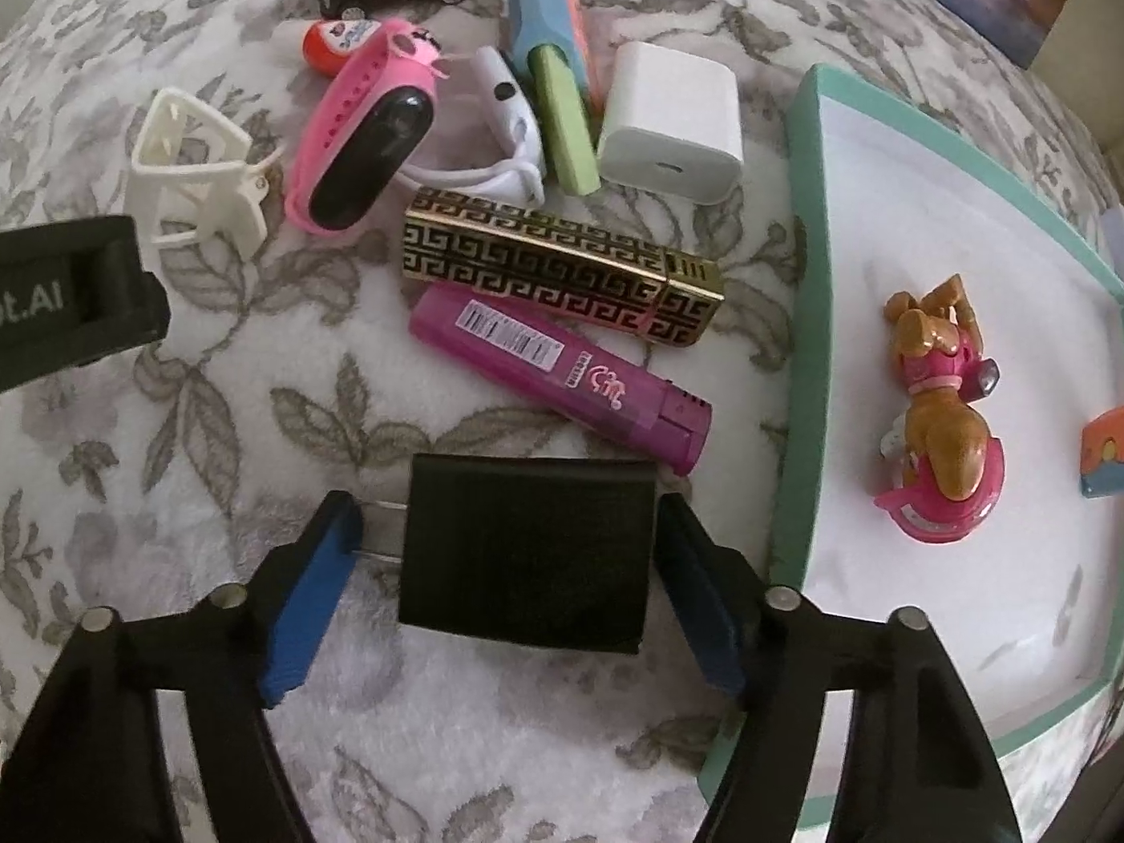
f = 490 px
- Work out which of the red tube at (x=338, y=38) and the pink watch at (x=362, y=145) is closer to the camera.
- the pink watch
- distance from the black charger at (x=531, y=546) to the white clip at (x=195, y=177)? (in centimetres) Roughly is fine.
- roughly 12 centimetres
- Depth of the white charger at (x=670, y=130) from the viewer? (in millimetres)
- roughly 117 millimetres
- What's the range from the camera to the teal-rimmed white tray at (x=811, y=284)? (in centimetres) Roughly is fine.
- roughly 11 centimetres
